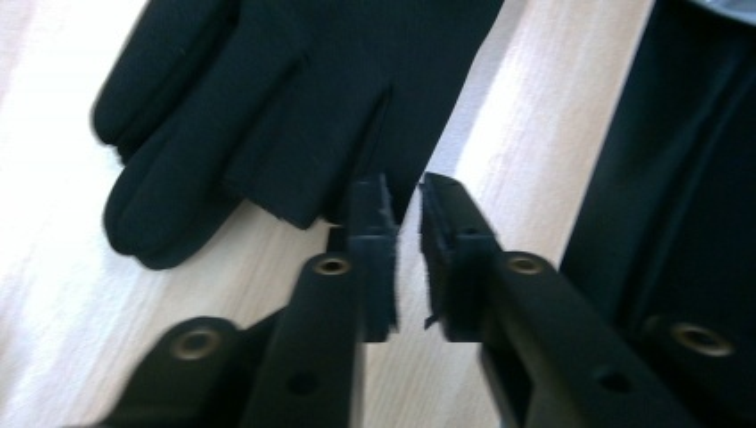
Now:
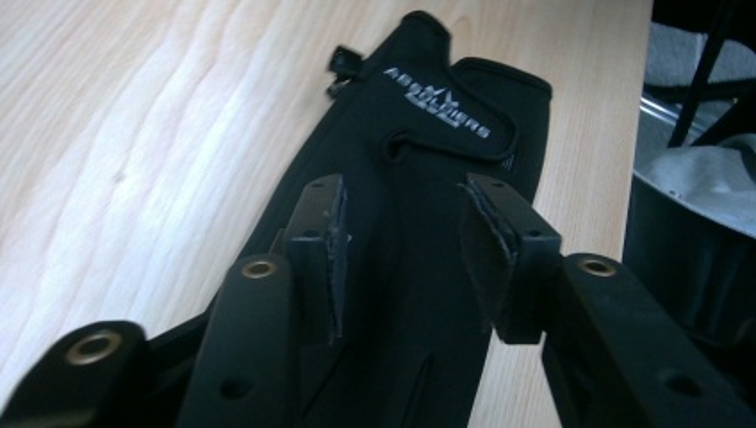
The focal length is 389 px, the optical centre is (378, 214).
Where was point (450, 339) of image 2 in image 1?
[417, 80]
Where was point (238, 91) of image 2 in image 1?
out of view
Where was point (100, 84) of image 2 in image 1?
out of view
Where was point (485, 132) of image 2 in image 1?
out of view
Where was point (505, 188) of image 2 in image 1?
on the gripper
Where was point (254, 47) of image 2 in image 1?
out of view
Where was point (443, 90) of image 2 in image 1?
out of view
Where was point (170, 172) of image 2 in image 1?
out of view
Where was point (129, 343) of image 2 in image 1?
on the gripper
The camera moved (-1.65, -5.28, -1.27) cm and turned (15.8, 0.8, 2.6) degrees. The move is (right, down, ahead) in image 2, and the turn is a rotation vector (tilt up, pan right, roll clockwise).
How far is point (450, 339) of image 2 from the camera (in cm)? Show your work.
In image 1: (417, 80)
Lens distortion: small
With the camera's turn undone = (417, 80) rotated by (-15.8, -0.8, -2.6) degrees = (406, 191)
Parallax in y = 191 - 339 = -148 px
Pixels from centre = 191 - 214 = -23 px
Depth = (focal length * move down - pixels from centre * move ahead) / parallax = (389 * (-5.28) - (-23) * (-1.27)) / (-148) = (-2053.92 - 29.21) / (-148) = -2083.13 / (-148) = 14.1 cm
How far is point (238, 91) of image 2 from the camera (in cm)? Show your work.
In image 1: out of view, so can't triangulate
Depth: about 18.7 cm
